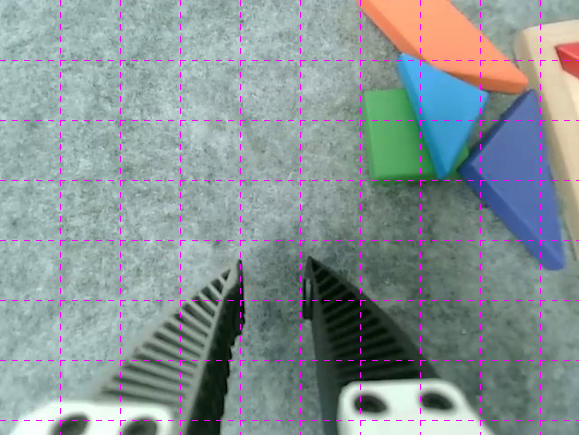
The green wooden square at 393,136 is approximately 1.8 cm in width.
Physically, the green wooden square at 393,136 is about 3.4 cm in length.
